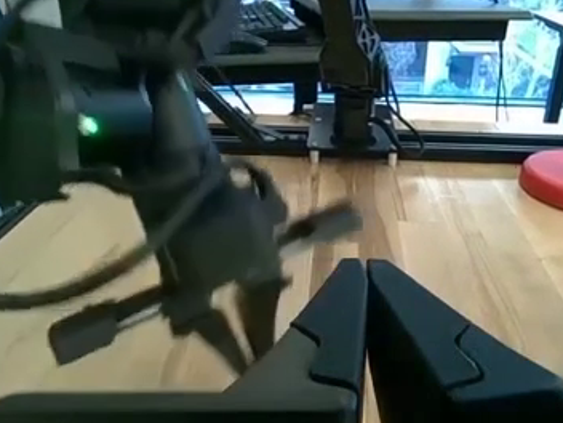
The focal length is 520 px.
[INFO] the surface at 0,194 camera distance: 23.3 cm.
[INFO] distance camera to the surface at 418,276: 47.2 cm.
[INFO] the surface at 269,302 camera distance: 30.1 cm.
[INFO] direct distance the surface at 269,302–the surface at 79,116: 14.3 cm.
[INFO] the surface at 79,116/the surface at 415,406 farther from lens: The surface at 79,116.
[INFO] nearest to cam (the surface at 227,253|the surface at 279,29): The surface at 227,253.
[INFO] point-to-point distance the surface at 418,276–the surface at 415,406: 41.9 cm.
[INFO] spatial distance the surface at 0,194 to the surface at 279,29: 96.4 cm.
